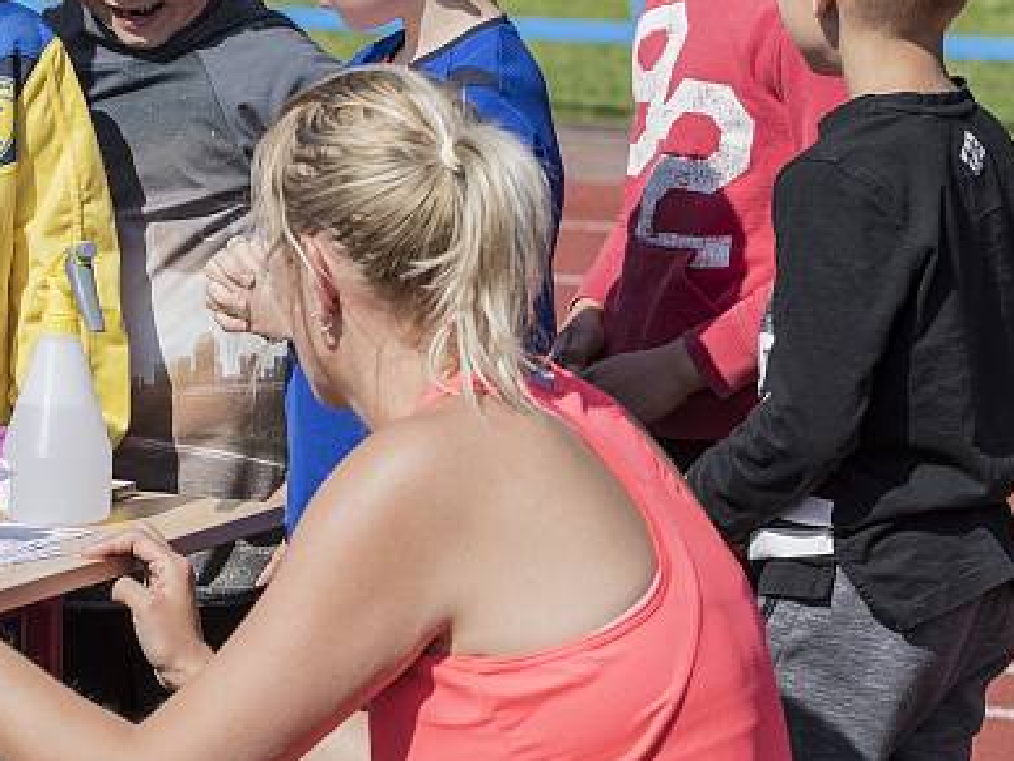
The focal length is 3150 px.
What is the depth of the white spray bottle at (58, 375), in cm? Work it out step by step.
Edge pixels: (70, 248), (68, 527)
True size: about 31.9 cm
Apparent size = sqrt((70 - 68)^2 + (527 - 248)^2) = 279 px
Distance from the camera = focal length * true size / apparent size = 3150 * 31.9 / 279 = 360.2 cm
